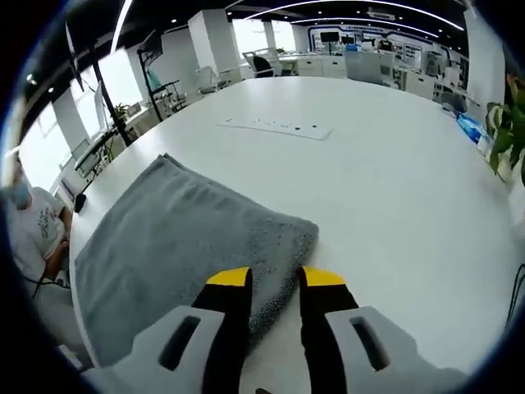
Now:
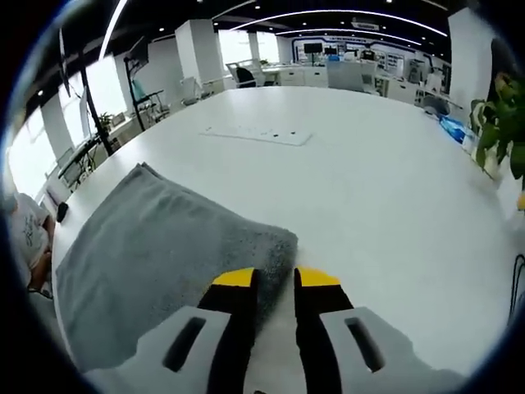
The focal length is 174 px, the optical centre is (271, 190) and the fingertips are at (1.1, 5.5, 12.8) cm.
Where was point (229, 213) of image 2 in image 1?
[254, 205]
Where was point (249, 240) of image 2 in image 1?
[274, 231]
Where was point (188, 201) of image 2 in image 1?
[213, 193]
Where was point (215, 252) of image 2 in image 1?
[242, 243]
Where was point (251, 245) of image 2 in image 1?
[276, 235]
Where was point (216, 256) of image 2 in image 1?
[243, 247]
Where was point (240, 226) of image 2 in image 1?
[265, 218]
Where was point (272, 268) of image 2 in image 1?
[295, 256]
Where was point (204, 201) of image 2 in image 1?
[230, 193]
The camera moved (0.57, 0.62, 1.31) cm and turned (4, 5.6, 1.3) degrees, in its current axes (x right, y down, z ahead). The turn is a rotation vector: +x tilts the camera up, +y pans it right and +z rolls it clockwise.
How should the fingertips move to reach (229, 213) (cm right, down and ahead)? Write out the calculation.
In image 1: (254, 205)
Lens distortion: small
With the camera's turn undone = (254, 205) rotated by (-4, -5.6, -1.3) degrees = (237, 218)
Disparity in x = 237 − 229 = 8 px, too small to triangulate
Estimated depth ≈ 17.0 cm
Right of the camera = (x − centre x) × depth ÷ focal length = (229 − 271) × 17.0 ÷ 174 = -4.1 cm
Down from the camera = (y − centre y) × depth ÷ focal length = (213 − 190) × 17.0 ÷ 174 = 2.2 cm
Offset = (right, down, depth) − fingertips = (-4.1, 2.2, 17.0) − (1.1, 5.5, 12.8) = (-5.2, -3.3, 4.2) cm
Would closing now pinch that exact spot? no
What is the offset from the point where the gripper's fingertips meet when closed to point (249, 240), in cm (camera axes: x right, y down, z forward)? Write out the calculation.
In image 1: (274, 231)
Lens distortion: small
With the camera's turn undone = (274, 231) rotated by (-4, -5.6, -1.3) degrees = (258, 244)
Disparity in x = 258 − 249 = 9 px, too small to triangulate
Estimated depth ≈ 13.7 cm
Right of the camera ≈ -1.8 cm
Down from the camera ≈ 4.1 cm
Offset = (right, down, depth) − fingertips = (-1.8, 4.1, 13.7) − (1.1, 5.5, 12.8) = (-2.9, -1.4, 0.9) cm
Would closing now pinch that exact spot? maybe
